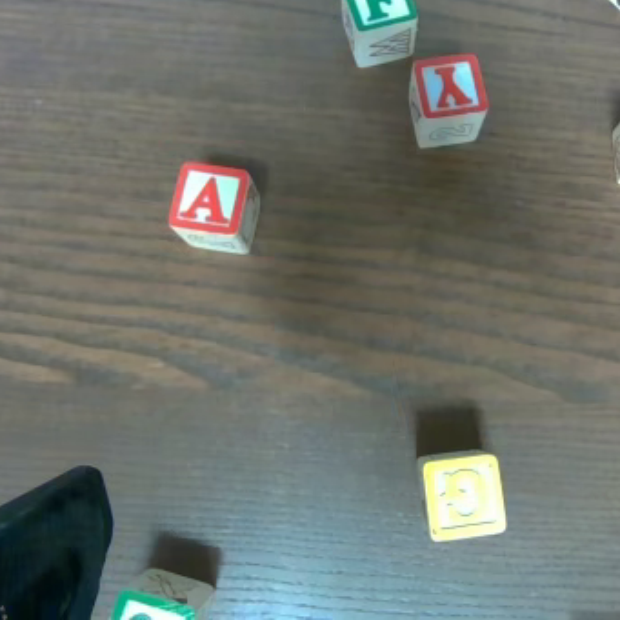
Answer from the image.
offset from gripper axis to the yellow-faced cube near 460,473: Right by 3 cm, down by 9 cm
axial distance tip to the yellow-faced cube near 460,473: 11 cm
